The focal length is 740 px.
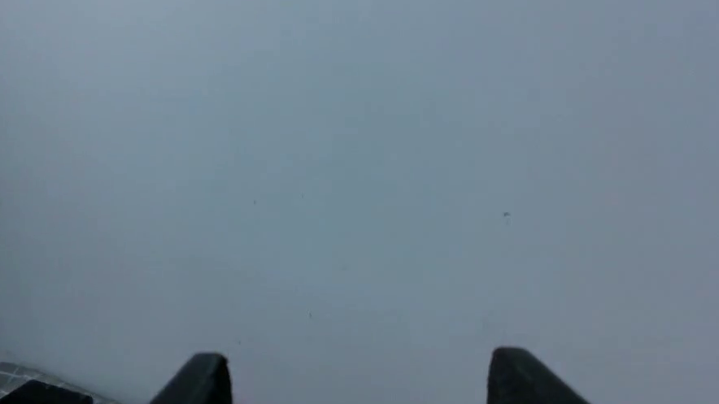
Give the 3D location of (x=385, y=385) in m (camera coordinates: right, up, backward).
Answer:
(0.027, -0.191, -0.764)

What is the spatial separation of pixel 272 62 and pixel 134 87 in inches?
7.10

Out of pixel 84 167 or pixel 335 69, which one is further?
pixel 84 167

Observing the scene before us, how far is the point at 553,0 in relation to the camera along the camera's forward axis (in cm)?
51.4

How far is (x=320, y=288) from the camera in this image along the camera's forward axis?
74.6 cm

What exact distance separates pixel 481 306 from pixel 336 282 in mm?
150

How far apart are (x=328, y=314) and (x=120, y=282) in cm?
30.8

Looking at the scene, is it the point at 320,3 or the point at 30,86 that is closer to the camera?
the point at 320,3

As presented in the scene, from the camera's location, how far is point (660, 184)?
0.534 metres

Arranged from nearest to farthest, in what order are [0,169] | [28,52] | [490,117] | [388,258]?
[490,117]
[388,258]
[28,52]
[0,169]

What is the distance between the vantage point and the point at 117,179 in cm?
82.7

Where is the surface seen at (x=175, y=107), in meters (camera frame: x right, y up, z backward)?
(-0.184, 0.094, -0.733)

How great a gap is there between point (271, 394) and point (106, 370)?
0.968 feet

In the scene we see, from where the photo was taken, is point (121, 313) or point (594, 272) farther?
point (121, 313)

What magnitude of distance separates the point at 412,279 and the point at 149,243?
1.111 feet

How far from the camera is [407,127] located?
0.613 meters

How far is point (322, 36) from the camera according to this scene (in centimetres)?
61.3

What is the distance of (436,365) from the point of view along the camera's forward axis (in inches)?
28.20

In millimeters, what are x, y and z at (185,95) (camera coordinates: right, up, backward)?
(-170, 104, -717)

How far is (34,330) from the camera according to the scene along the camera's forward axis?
107.1cm

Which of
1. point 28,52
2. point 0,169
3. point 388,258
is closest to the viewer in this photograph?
point 388,258

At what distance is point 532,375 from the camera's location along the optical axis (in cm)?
10.4

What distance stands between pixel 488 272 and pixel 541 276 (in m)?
0.046
